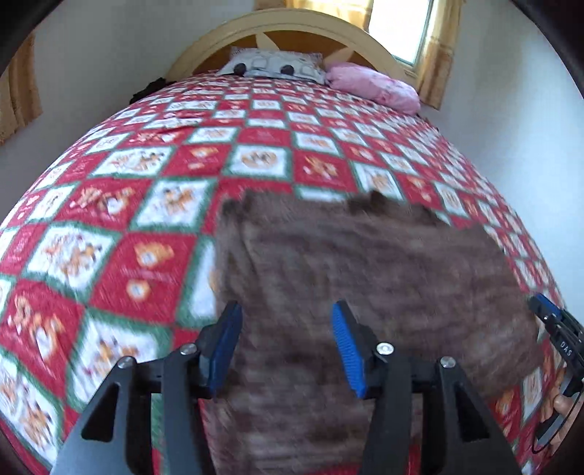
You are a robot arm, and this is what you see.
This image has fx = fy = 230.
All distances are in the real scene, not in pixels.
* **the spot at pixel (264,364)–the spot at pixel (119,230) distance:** 8.2 in
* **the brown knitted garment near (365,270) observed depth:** 7.6 in
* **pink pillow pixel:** (372,85)
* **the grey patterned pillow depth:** 37.4 in
